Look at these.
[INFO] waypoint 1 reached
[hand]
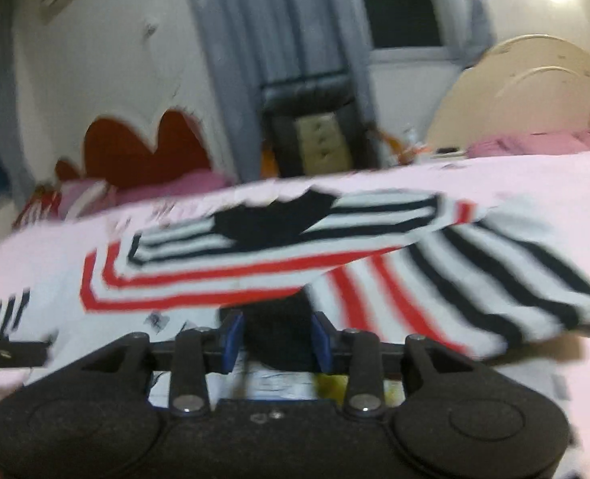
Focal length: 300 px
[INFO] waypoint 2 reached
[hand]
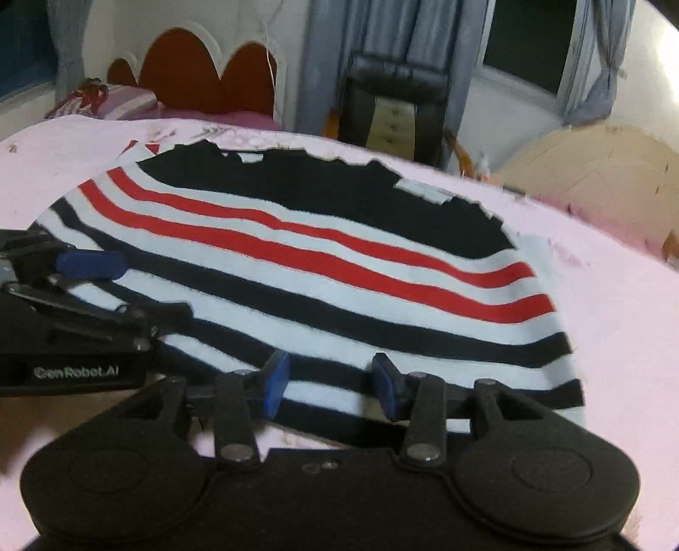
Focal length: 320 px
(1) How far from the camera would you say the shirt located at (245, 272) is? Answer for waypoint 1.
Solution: 32 centimeters
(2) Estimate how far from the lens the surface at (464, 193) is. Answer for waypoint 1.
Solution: 36 centimeters
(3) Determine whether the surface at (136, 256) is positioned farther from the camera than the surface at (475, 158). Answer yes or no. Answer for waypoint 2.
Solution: no
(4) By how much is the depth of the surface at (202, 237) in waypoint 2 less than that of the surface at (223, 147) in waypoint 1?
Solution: 144 centimeters
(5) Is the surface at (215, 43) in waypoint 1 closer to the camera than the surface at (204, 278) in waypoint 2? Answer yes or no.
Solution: no
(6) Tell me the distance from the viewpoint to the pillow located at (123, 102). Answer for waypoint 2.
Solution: 115 centimeters
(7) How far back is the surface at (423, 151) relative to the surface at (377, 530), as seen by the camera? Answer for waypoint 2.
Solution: 123 centimeters
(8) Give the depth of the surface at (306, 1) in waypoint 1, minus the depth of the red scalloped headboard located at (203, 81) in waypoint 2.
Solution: -28 centimeters
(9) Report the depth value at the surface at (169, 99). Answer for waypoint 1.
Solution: 154 centimeters
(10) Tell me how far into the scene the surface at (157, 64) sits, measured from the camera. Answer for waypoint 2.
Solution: 135 centimeters
